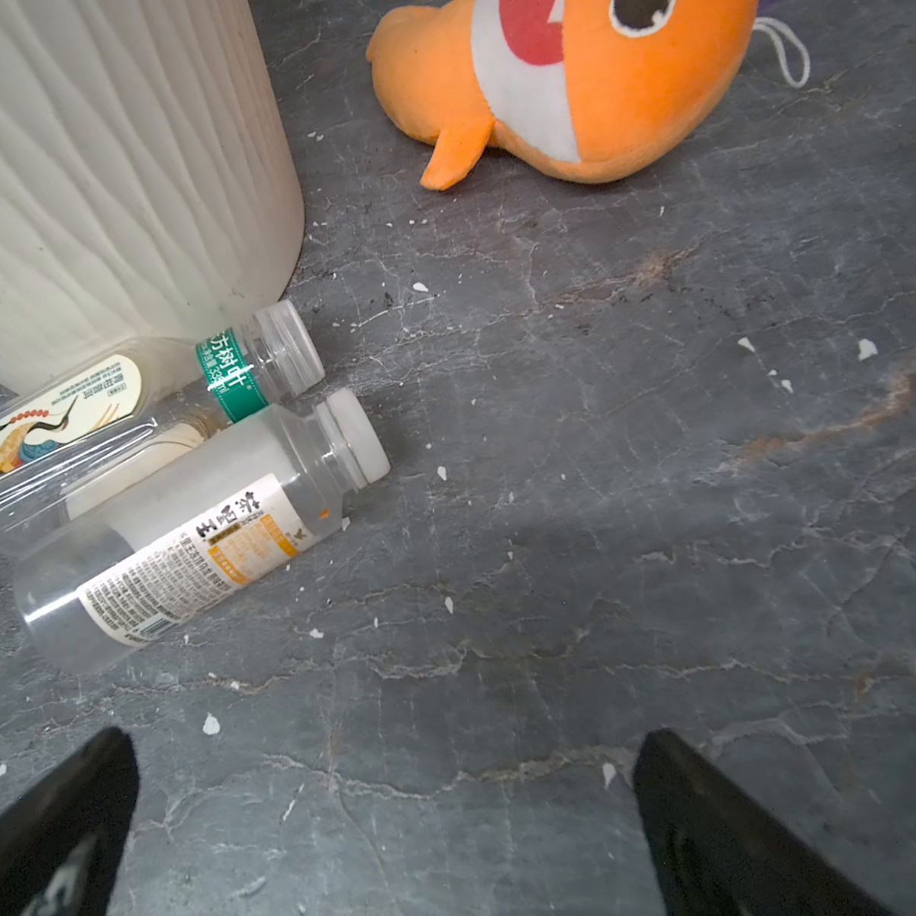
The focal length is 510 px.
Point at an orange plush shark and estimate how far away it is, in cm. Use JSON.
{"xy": [581, 84], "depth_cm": 22.3}
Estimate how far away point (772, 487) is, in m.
0.21
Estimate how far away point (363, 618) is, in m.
0.22
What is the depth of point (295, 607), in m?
0.23
